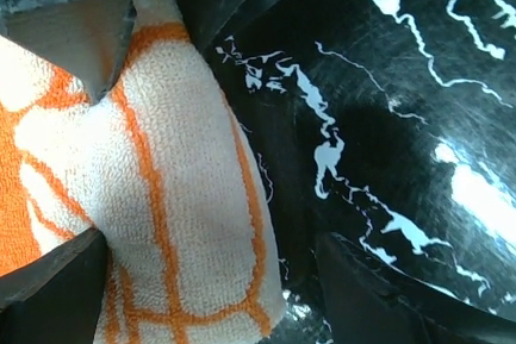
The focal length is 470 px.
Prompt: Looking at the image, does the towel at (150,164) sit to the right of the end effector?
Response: No.

